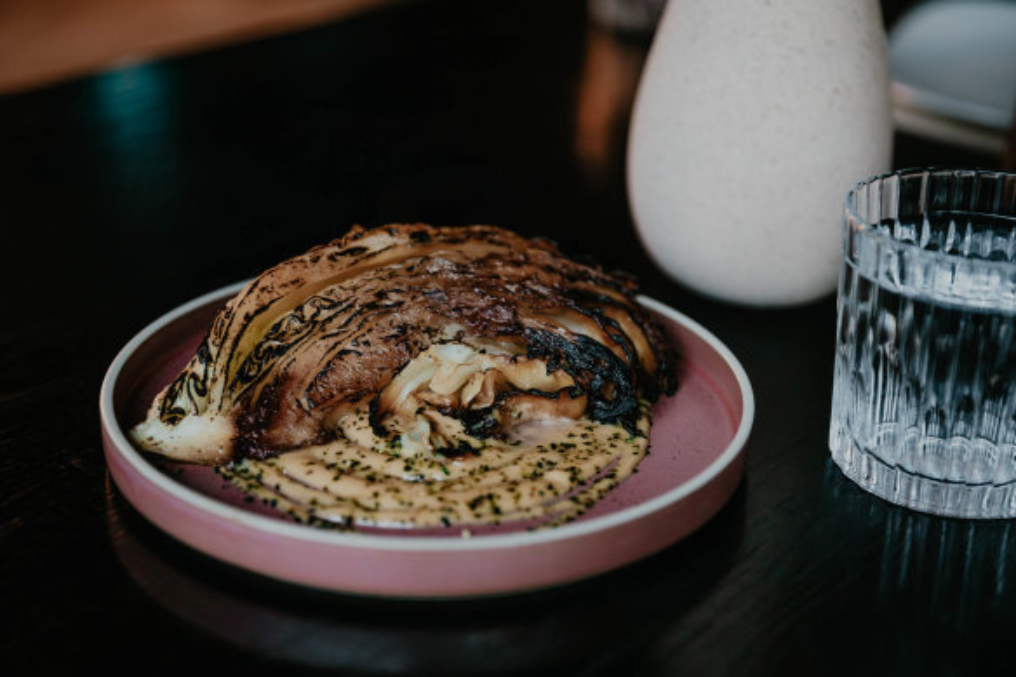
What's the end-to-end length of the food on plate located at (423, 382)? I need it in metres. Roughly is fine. 0.17 m
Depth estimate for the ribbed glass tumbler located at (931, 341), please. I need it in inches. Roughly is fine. 22 in
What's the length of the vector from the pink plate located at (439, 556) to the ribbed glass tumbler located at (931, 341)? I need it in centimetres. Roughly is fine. 18 cm
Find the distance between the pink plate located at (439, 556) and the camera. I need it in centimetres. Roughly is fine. 49 cm
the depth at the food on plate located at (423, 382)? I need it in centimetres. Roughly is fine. 58 cm
